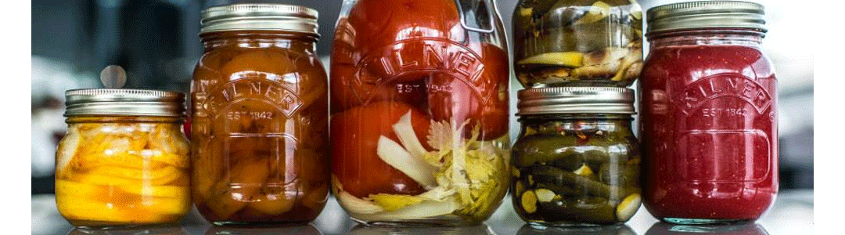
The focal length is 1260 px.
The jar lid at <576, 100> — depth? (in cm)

~80.1 centimeters.

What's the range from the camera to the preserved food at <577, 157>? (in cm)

~78.8 centimeters.

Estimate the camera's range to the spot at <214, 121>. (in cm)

~81.2 centimeters.

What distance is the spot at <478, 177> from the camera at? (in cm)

~79.4 centimeters.

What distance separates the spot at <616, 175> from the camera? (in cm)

~79.5 centimeters.

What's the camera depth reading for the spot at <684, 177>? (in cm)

~81.1 centimeters.

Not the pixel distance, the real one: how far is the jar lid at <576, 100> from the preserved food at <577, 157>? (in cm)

~3.7 centimeters.

